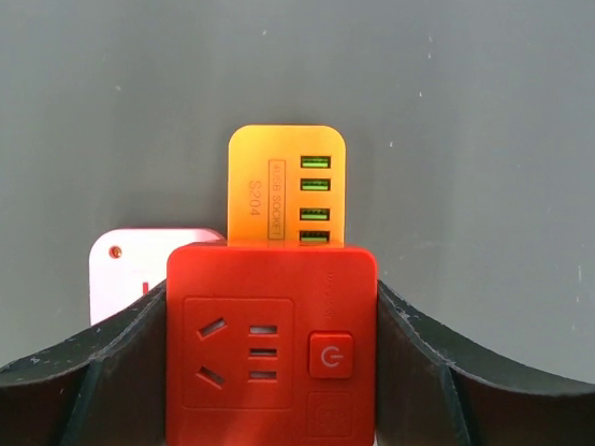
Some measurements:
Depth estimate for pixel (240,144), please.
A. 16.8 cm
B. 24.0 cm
A
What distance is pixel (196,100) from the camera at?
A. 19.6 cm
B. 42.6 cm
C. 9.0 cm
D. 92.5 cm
A
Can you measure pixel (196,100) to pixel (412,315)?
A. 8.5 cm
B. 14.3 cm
B
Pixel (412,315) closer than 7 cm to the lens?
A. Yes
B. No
B
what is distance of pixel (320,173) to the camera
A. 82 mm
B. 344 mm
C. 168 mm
C
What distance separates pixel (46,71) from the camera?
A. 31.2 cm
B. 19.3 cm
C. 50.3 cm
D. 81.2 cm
B
